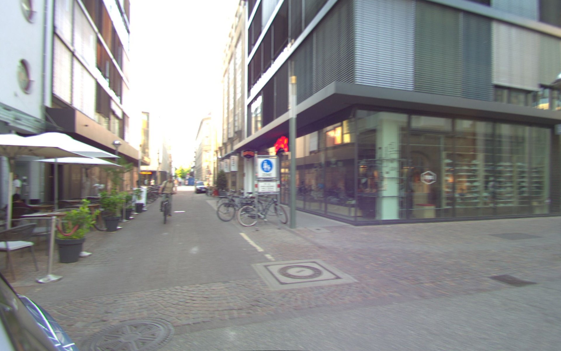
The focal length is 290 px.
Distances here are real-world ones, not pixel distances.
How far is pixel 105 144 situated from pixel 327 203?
14.4 m

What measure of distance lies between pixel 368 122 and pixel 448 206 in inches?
161

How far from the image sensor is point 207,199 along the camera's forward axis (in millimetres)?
24951

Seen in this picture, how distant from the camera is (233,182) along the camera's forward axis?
3169cm

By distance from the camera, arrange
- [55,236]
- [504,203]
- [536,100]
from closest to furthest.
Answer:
[55,236], [536,100], [504,203]

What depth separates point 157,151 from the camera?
68.1 meters

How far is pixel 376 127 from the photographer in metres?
10.8

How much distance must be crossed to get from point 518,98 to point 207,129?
7405cm

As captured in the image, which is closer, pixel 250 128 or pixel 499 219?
pixel 499 219

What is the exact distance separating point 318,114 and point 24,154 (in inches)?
336

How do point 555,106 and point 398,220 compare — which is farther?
point 555,106

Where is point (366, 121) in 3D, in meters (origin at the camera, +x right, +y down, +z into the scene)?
(3.40, -1.95, 10.98)

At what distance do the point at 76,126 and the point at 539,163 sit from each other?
20726 mm

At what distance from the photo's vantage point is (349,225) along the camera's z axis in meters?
9.38

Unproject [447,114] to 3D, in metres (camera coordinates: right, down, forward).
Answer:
(6.12, -2.07, 10.38)

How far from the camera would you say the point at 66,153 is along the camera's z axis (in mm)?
7441

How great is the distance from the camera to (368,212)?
9.89 metres

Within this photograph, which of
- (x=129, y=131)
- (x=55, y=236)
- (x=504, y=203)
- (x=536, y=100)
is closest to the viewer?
(x=55, y=236)

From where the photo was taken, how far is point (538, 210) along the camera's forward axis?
40.0 ft

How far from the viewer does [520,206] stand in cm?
1155

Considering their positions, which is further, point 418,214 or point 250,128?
point 250,128

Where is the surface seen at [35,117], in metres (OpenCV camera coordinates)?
(-10.20, -2.34, 12.33)

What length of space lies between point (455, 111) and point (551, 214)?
646 cm
